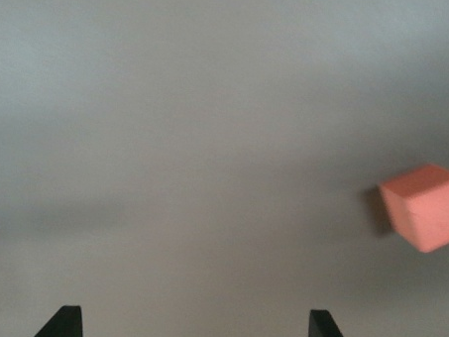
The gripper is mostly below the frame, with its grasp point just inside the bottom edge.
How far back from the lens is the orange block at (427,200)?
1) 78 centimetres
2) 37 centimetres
2) 37 centimetres

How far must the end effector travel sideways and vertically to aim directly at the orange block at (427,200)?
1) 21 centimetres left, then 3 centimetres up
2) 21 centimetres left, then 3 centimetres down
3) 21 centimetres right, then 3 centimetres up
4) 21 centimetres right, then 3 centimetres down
3) 21 centimetres right, then 3 centimetres up

